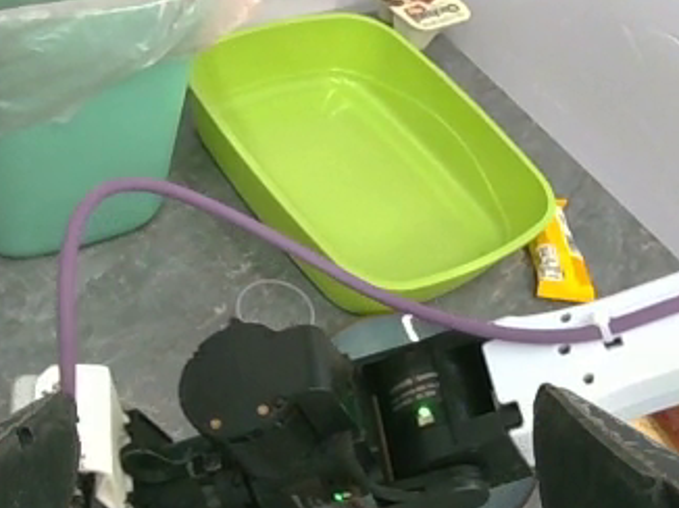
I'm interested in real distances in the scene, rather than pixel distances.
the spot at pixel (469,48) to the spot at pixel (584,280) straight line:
42.6 cm
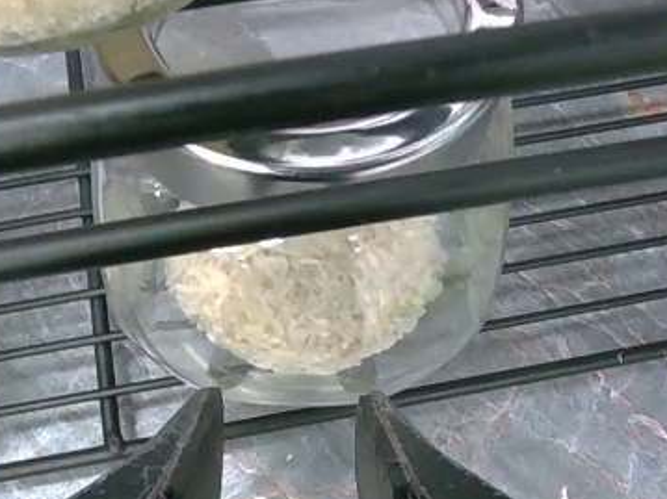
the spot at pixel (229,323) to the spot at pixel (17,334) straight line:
9.9 cm
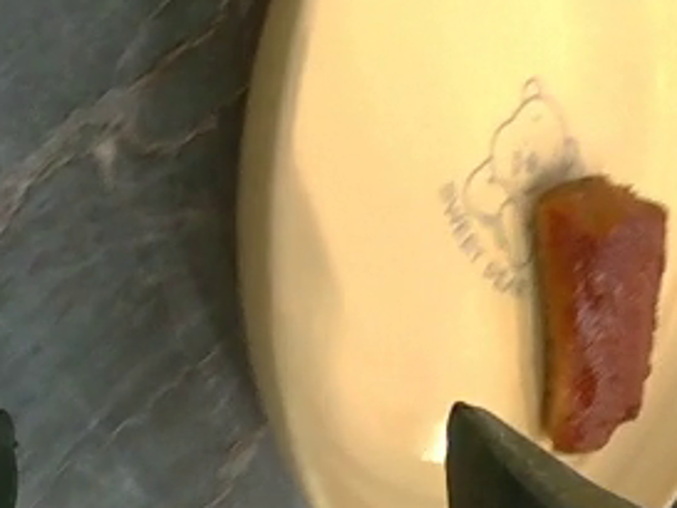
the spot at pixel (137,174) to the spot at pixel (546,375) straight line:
13.2 cm
